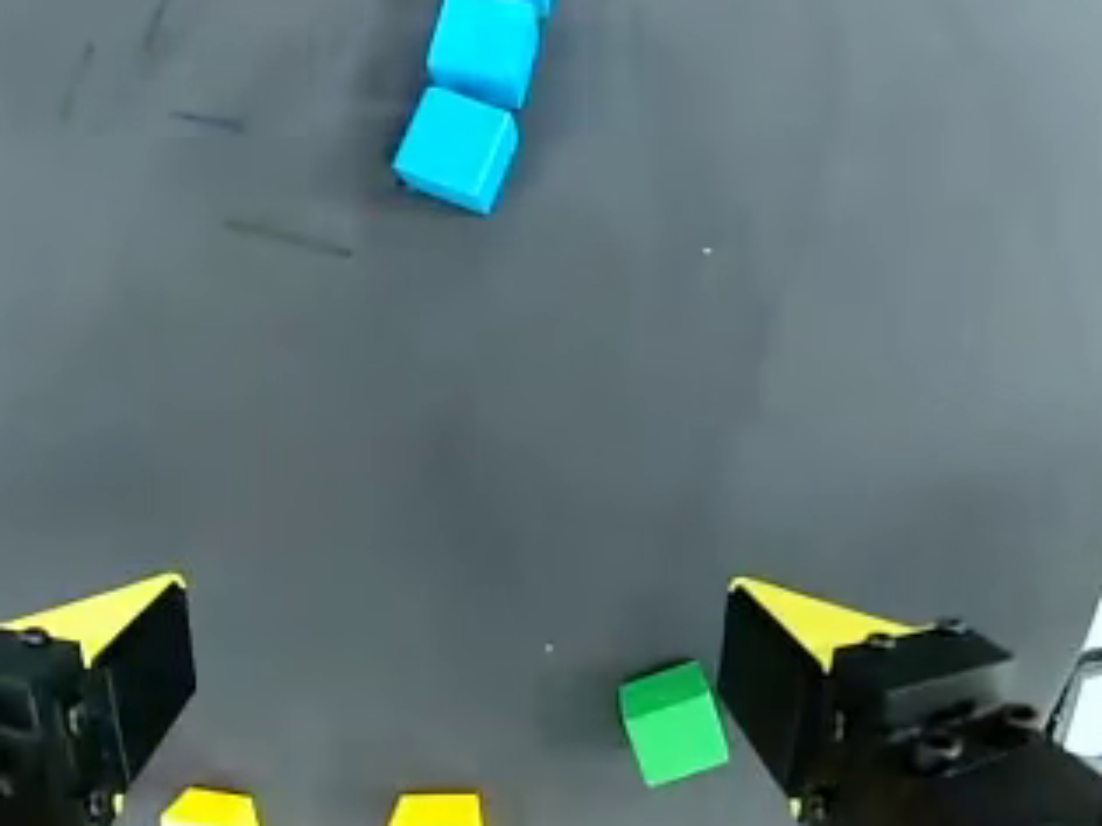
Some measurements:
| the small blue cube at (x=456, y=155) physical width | 4 cm |
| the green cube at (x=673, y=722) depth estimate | 21 cm |
